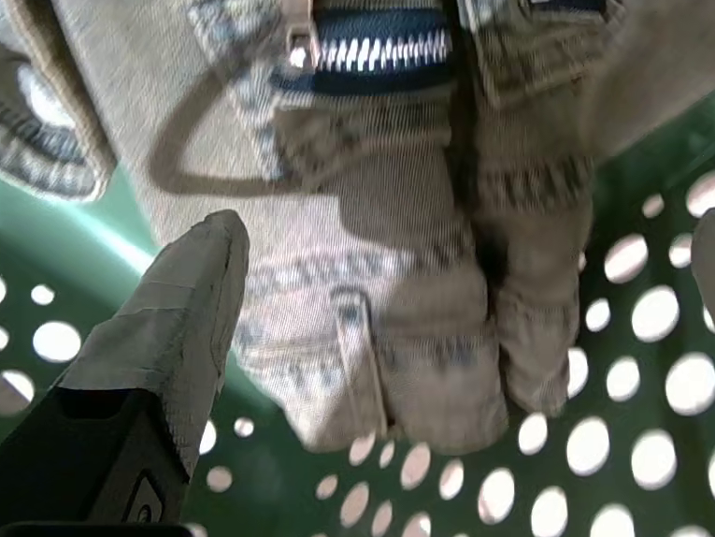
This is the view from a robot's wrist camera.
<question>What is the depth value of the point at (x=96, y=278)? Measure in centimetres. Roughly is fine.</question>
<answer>~30 cm</answer>
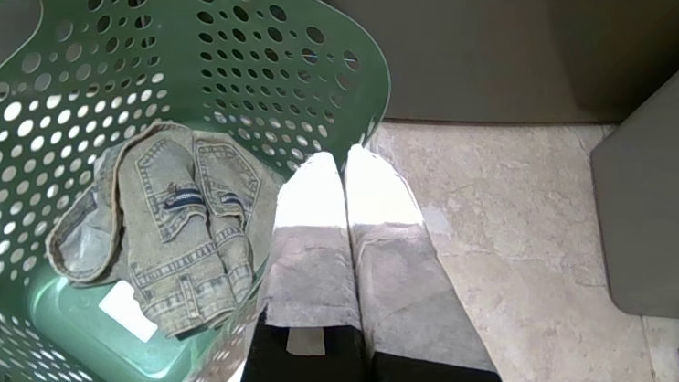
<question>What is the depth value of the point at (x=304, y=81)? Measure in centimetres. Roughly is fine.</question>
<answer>~56 cm</answer>
